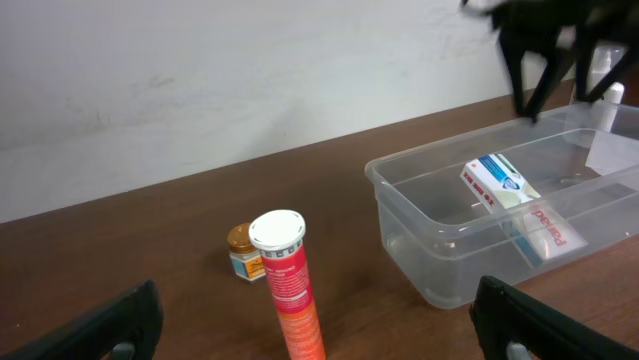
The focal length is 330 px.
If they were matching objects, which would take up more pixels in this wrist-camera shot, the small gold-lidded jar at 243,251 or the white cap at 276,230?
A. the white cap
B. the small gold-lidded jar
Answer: A.
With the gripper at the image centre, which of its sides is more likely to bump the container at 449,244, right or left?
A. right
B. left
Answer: A.
